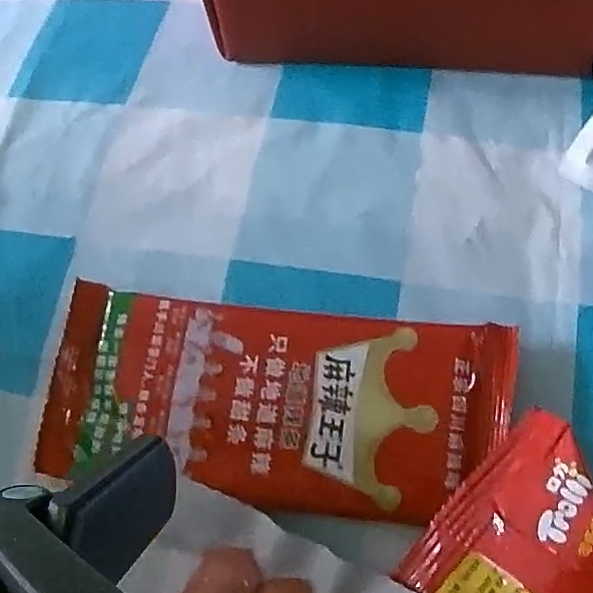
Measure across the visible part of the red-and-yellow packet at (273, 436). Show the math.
True span ≈ 5.7 cm
Endpoints: (266, 509), (286, 311)
Span in pixels = √((286 − 266)² + (509 − 311)²) = 199 px
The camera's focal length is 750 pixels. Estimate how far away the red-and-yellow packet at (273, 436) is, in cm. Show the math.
Depth = focal length × true span ÷ span in pixels = 750 × 5.7 ÷ 199 = 21.5 cm
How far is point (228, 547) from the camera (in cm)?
19.3
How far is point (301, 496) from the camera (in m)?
0.20
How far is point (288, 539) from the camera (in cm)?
19.4
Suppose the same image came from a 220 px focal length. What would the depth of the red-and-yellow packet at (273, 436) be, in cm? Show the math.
Depth = focal length × true span ÷ span in pixels = 220 × 5.7 ÷ 199 = 6.3 cm
